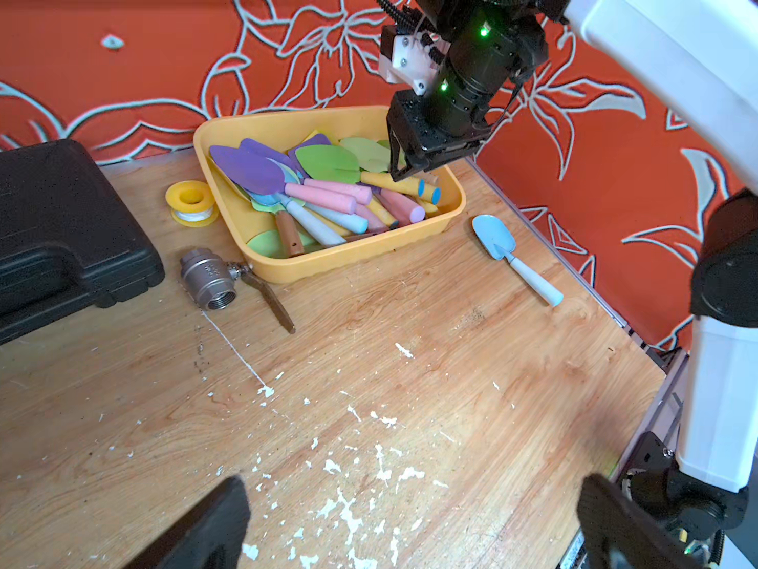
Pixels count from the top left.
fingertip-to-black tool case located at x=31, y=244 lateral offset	0.365 meters to the left
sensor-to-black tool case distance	0.331 meters
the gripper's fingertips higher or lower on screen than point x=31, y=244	lower
